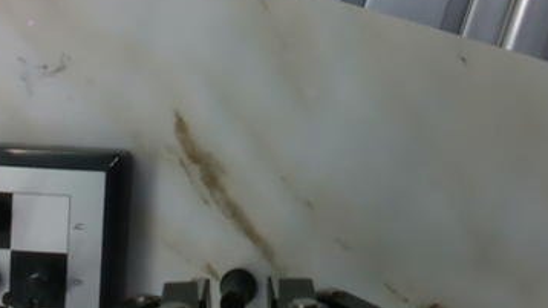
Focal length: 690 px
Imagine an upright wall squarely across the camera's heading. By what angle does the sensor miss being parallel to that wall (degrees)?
84 deg.
